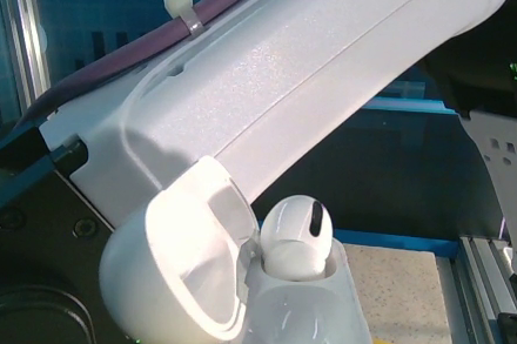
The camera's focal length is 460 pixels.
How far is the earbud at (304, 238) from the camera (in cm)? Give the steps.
Real size ≈ 1.4 cm
Endpoints: (260, 238), (331, 238)
Apparent size = 331 - 260 = 71 px
Depth = focal length × real size / apparent size = 460 × 1.4 / 71 = 9.1 cm
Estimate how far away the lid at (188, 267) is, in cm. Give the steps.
Real size ≈ 2.1 cm
Endpoints: (142, 209), (239, 330)
Apparent size = √((239 - 142)² + (330 - 209)²) = 155 px
Depth = focal length × real size / apparent size = 460 × 2.1 / 155 = 6.2 cm
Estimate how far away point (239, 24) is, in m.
0.142
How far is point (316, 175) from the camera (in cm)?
74.6
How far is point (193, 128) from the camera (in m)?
0.134
